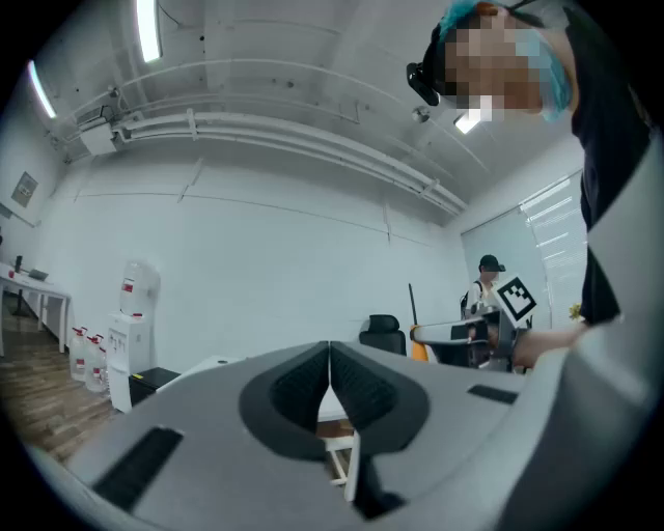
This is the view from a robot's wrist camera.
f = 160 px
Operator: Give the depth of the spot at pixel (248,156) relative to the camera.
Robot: 166.3 centimetres.
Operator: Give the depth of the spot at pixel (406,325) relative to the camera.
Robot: 172.1 centimetres.
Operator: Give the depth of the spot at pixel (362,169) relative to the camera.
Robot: 171.7 centimetres.
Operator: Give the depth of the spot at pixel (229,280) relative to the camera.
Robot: 124.0 centimetres.
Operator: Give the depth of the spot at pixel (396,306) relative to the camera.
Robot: 174.7 centimetres.
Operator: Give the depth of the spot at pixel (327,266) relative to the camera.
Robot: 159.6 centimetres.
